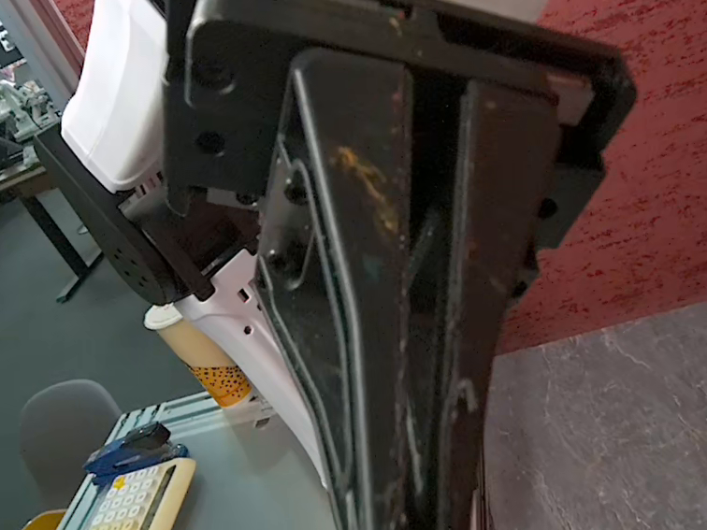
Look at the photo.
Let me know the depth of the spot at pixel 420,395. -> It's about 0.113 m away.
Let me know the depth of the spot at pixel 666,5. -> It's about 0.580 m away.
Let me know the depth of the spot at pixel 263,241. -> It's about 0.151 m away.
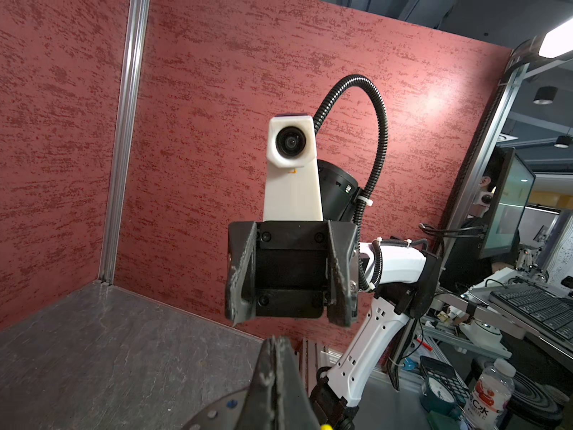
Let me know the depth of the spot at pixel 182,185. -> It's about 0.776 m away.
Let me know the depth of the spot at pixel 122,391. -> It's about 0.500 m away.
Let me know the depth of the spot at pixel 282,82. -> It's about 0.697 m away.
